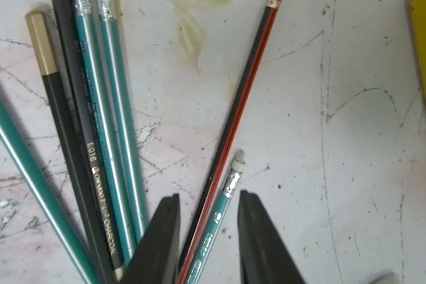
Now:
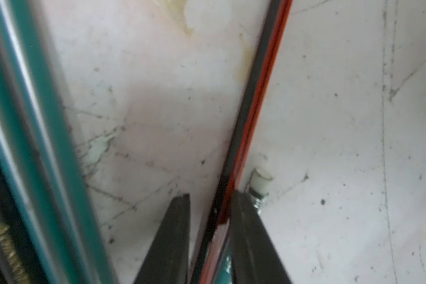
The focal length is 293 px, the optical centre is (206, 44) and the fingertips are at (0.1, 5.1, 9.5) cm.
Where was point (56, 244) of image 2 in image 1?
[120, 184]
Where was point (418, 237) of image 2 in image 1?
[353, 226]
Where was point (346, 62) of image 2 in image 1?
[295, 94]
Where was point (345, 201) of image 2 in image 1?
[295, 188]
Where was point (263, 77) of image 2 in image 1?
[242, 100]
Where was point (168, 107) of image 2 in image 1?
[185, 113]
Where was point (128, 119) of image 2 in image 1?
[163, 118]
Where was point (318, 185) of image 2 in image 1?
[276, 174]
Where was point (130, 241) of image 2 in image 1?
[157, 191]
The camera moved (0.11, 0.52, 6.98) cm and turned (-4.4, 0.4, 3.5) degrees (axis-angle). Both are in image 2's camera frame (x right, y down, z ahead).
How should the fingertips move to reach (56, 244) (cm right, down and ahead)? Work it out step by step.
In image 1: (120, 184)
Lens distortion: small
With the camera's turn undone = (120, 184) rotated by (4.4, -0.4, -3.5) degrees = (128, 162)
Shift in y = 162 − 244 = -82 px
Pixels from centre = 162 − 44 = 118 px
Depth = (focal length × move down − pixels from centre × move ahead) ÷ shift = (293 × 0.52 − 118 × 6.98) ÷ (-82) = (152.36 − 823.64) ÷ (-82) = -671.28 ÷ (-82) = 8.2 cm
Right of the camera ≈ -4.2 cm
Down from the camera ≈ 5.2 cm
Offset = (right, down, depth) − fingertips = (-4.2, 5.2, 8.2) − (0.1, 5.1, 9.5) = (-4.3, 0.1, -1.3) cm
Between the fingers? maybe
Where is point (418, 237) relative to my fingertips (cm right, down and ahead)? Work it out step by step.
In image 1: (353, 226)
Lens distortion: small
With the camera's turn undone = (353, 226) rotated by (4.4, -0.4, -3.5) degrees = (354, 187)
Shift in x = 354 − 418 = -64 px
Pixels from centre = 354 − 206 = 148 px
Depth = (focal length × move right − pixels from centre × move ahead) ÷ shift = (293 × 0.11 − 148 × 6.98) ÷ (-64) = (32.23 − 1033.04) ÷ (-64) = -1000.81 ÷ (-64) = 15.6 cm
Right of the camera ≈ 11.3 cm
Down from the camera ≈ 9.6 cm
Offset = (right, down, depth) − fingertips = (11.3, 9.6, 15.6) − (0.1, 5.1, 9.5) = (11.2, 4.5, 6.1) cm
Between the fingers? no
